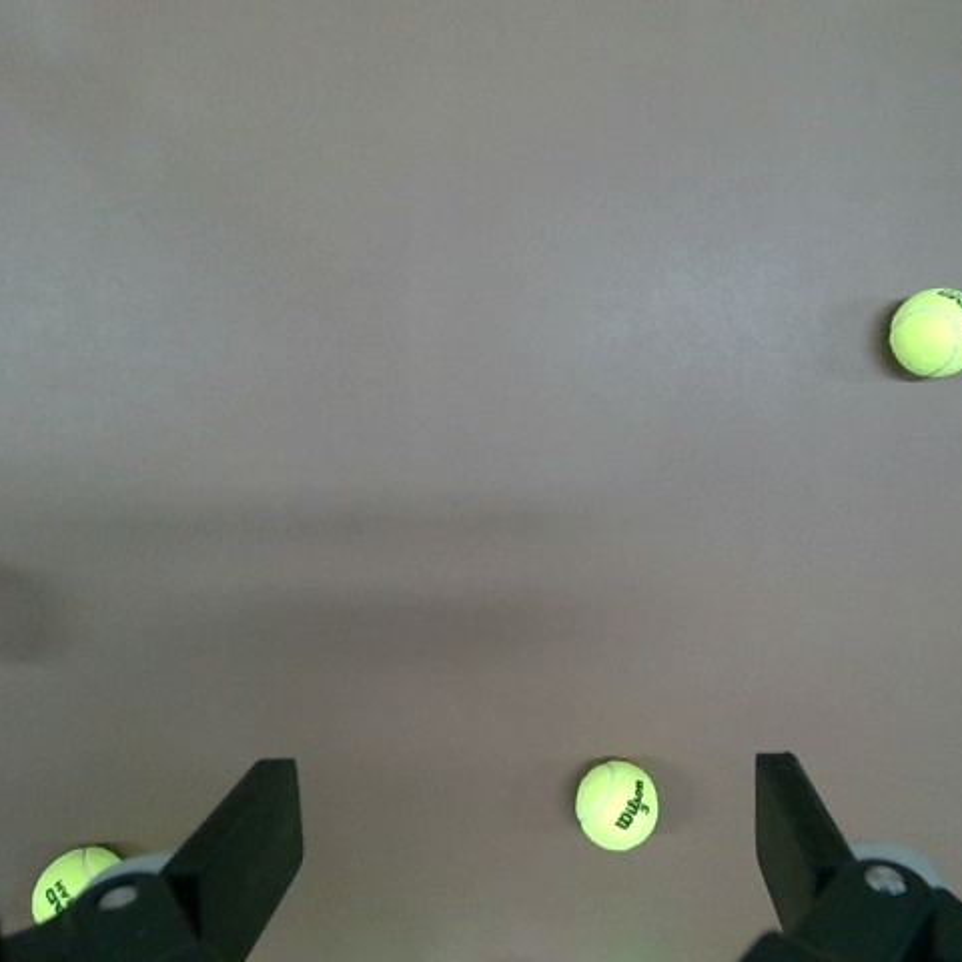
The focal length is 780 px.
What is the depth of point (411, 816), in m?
0.68
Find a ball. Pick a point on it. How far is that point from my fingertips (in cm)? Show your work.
Where the fingertips would meet: pixel (528, 766), depth ≈ 16.4 cm
Ball: pixel (938, 325), depth ≈ 56.5 cm
Ahead = object depth − fingertip depth = 56.5 − 16.4 = 40.1 cm
Right of the fingertips ≈ 27.4 cm
Down from the fingertips ≈ -17.6 cm
Straight-line distance = √(ahead² + right² + down²) = √(40.1² + 27.4² + (-17.6)²) = 51.7 cm
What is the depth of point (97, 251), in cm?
61.8
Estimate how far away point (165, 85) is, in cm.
60.2
